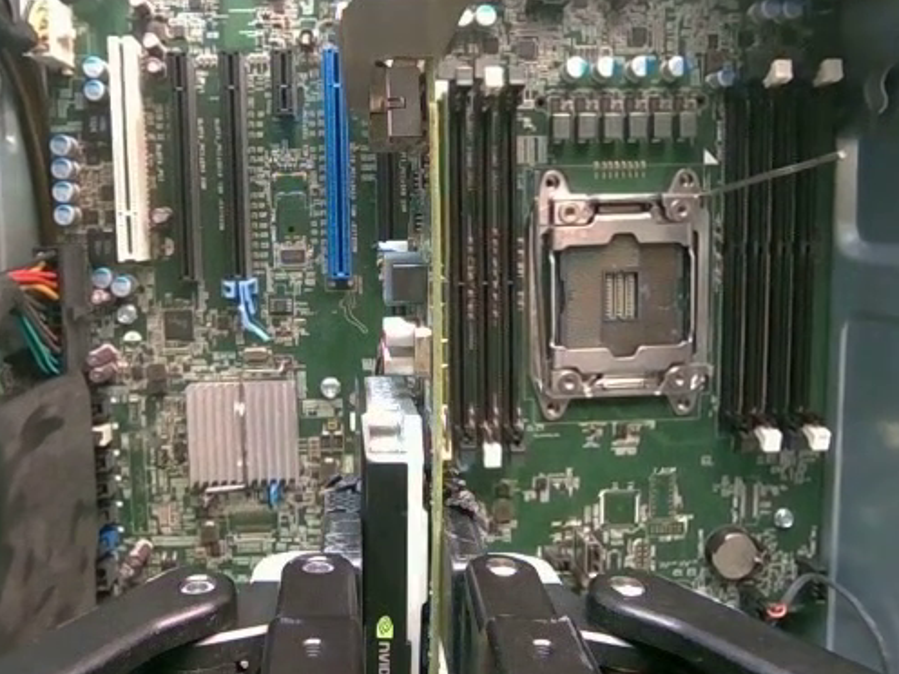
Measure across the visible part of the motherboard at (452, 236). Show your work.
Real span ≈ 31.6 cm
Endpoints: (63, 227), (826, 245)
Apparent span = √((826 − 63)² + (245 − 227)²) = 763 px
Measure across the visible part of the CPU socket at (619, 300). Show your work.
Real span ≈ 8.3 cm
Endpoints: (618, 195), (621, 396)
Apparent span = √((621 − 618)² + (396 − 195)²) = 201 px
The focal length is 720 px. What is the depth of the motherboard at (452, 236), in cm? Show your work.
Distance from the camera = focal length × real span ÷ apparent span = 720 × 31.6 ÷ 763 = 29.8 cm
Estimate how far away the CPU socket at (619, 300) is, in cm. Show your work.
Distance from the camera = focal length × real span ÷ apparent span = 720 × 8.3 ÷ 201 = 29.7 cm
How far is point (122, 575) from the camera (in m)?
0.295
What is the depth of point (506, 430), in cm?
29.5
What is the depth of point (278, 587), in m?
0.108
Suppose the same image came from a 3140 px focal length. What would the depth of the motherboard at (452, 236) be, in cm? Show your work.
Distance from the camera = focal length × real span ÷ apparent span = 3140 × 31.6 ÷ 763 = 130.0 cm
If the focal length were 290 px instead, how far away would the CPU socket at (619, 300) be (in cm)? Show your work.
Distance from the camera = focal length × real span ÷ apparent span = 290 × 8.3 ÷ 201 = 12.0 cm
